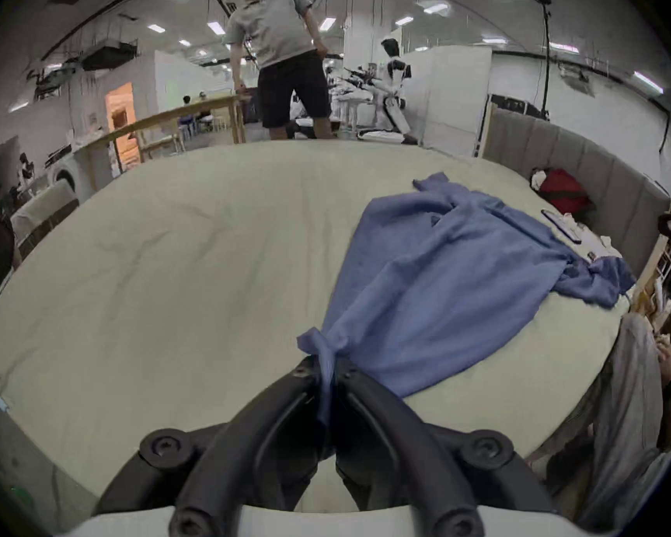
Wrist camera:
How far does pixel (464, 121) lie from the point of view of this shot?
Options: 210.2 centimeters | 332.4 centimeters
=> 210.2 centimeters
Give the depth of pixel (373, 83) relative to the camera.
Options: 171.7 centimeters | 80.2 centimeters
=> 171.7 centimeters
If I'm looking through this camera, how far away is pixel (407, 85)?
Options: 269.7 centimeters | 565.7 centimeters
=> 269.7 centimeters
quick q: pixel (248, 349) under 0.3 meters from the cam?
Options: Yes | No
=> Yes
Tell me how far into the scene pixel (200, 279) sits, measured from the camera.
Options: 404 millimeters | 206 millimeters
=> 206 millimeters
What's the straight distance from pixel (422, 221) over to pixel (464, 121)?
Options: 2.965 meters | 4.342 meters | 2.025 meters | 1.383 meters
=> 2.965 meters
